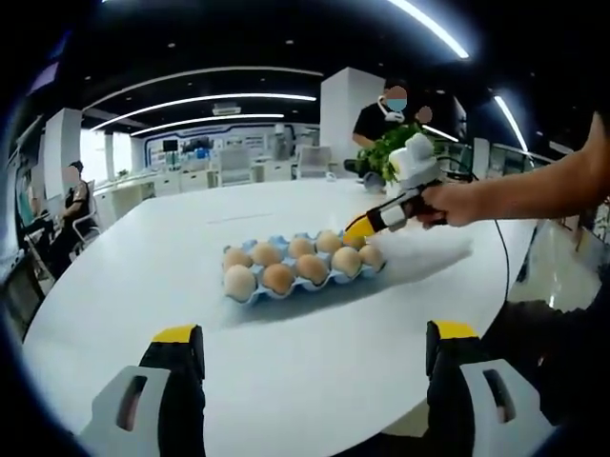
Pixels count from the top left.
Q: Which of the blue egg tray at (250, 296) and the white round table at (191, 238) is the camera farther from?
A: The white round table
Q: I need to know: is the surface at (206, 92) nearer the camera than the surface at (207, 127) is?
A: Yes
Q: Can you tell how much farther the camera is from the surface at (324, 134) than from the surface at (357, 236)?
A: 3454 mm
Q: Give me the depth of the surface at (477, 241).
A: 441 mm
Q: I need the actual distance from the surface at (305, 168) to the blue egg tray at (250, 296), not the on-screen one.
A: 2792 mm
